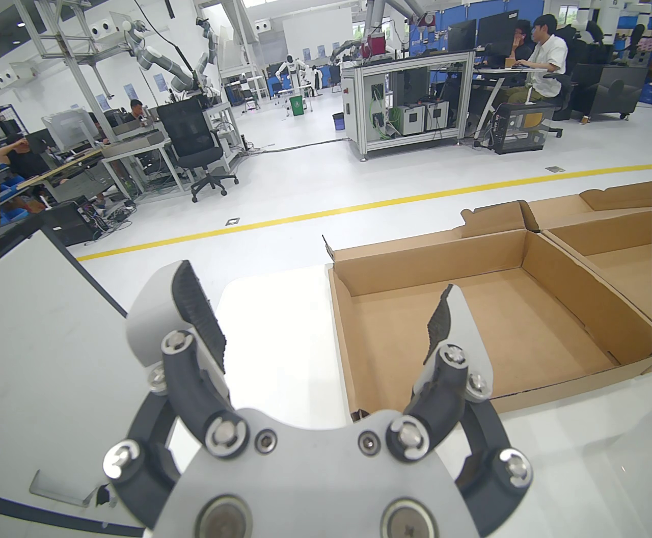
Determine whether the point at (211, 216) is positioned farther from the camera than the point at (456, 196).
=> yes
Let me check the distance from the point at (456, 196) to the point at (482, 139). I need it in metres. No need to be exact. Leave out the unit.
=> 1.6
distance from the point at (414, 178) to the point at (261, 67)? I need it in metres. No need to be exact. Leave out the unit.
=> 5.6
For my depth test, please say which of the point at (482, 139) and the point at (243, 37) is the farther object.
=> point at (243, 37)
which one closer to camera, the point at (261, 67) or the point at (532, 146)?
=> point at (532, 146)
